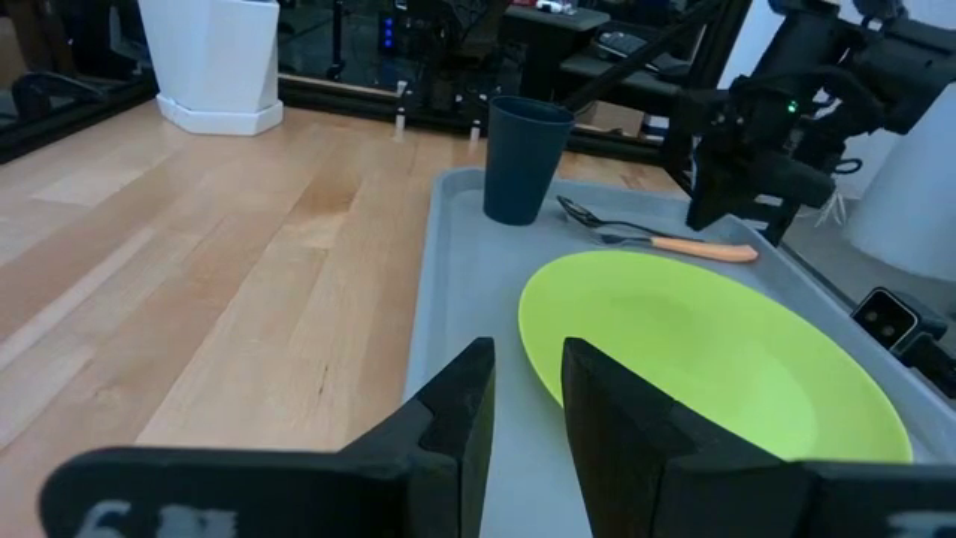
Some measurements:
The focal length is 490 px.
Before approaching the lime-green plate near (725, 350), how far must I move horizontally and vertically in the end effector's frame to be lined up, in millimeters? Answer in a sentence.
To center the lime-green plate near (725, 350) on the tool axis, the gripper moves 173 mm to the right and 124 mm down.
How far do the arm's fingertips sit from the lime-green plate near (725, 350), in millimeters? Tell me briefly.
Around 311 mm, I'd say.
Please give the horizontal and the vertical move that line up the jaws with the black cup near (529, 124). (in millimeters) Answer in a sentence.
Go 30 mm to the right and 34 mm up.
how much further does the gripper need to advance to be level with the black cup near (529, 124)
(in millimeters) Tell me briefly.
Approximately 342 mm.
